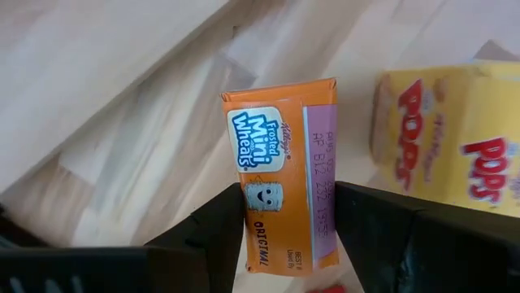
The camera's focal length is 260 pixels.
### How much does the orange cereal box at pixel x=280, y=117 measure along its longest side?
Approximately 2.9 in

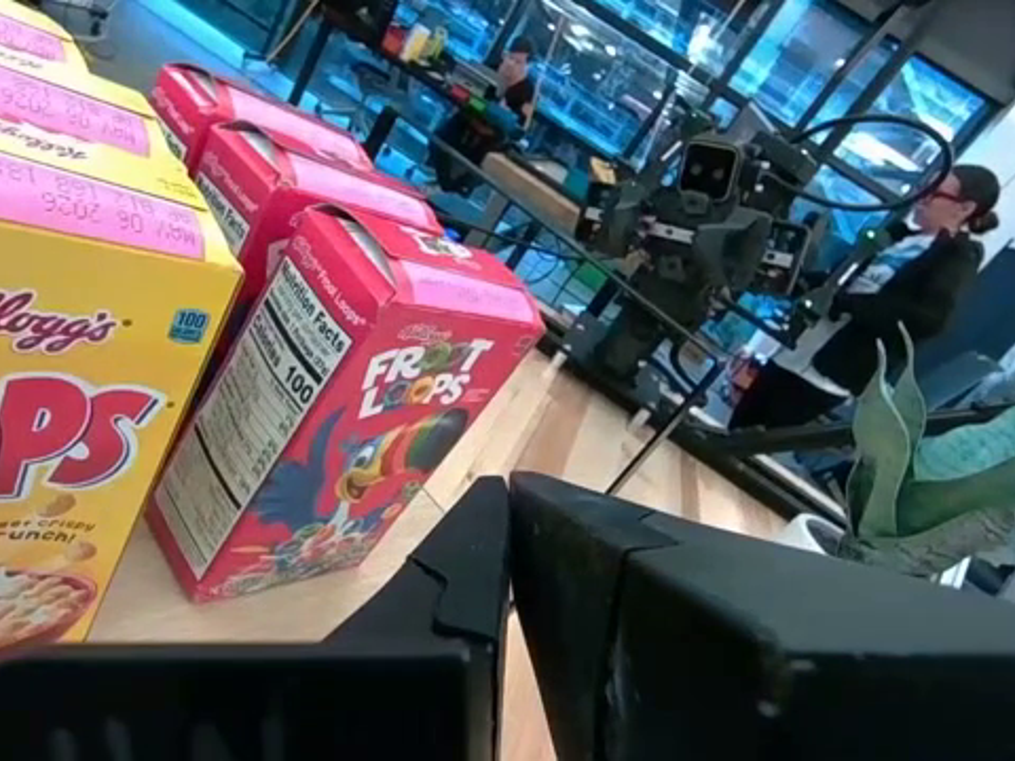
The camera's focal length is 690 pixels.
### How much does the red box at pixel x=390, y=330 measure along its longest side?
Approximately 5.0 in

